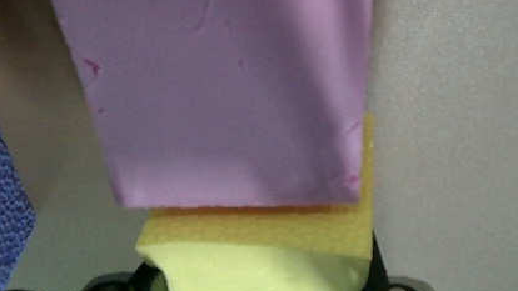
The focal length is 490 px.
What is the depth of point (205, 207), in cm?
12.6
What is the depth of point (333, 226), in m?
0.124
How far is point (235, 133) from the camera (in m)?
0.106
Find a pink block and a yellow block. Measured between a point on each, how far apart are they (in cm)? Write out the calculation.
Pink block: pixel (218, 34), depth ≈ 9.3 cm
Yellow block: pixel (265, 282), depth ≈ 12.6 cm
Offset in the image plane ≈ 6.2 cm
Depth offset = 12.6 − 9.3 = 3.3 cm
Distance = √(offset in the image plane² + depth offset²) = √(6.2² + 3.3²) = 7.0 cm
